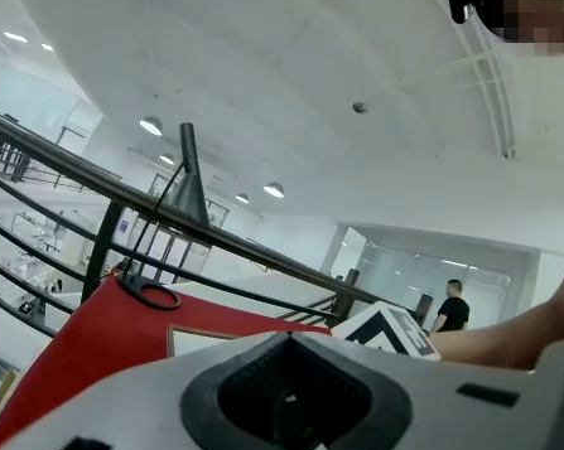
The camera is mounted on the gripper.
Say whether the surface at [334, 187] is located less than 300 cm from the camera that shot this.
Nope
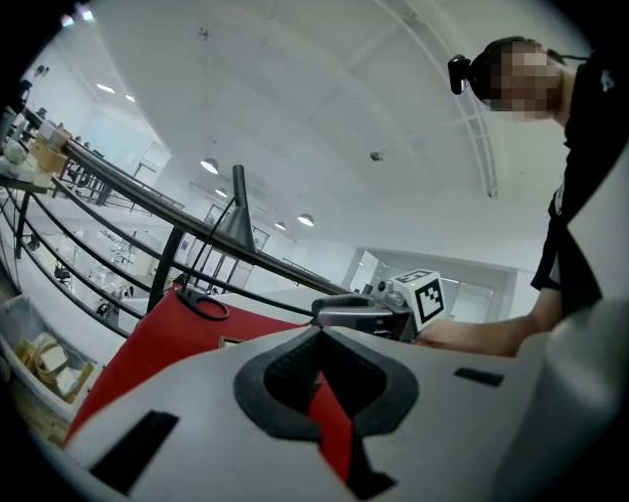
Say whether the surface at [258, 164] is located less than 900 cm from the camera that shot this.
Yep
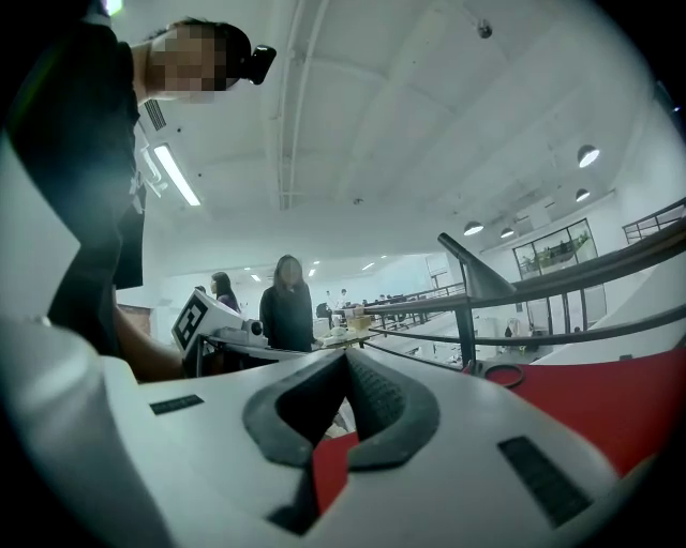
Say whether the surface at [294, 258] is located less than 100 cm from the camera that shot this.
Nope
